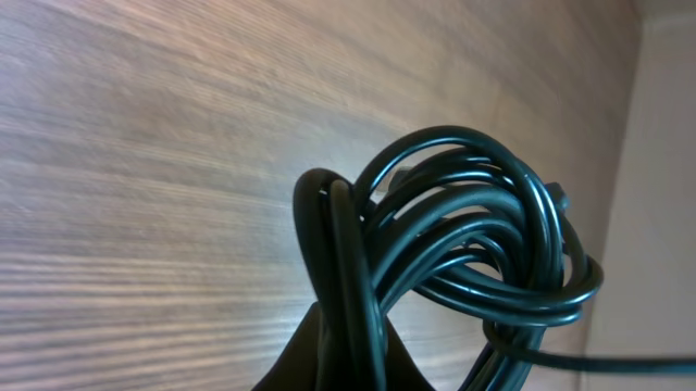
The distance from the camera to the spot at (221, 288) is 239 mm.
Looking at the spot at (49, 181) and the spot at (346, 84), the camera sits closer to the spot at (49, 181).
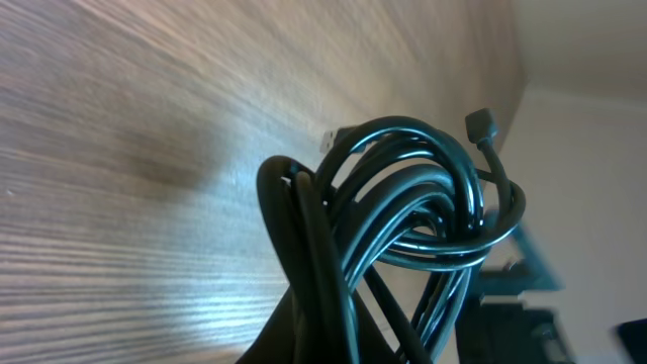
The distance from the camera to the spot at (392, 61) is 376 mm.
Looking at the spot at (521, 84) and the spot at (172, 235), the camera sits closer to the spot at (172, 235).
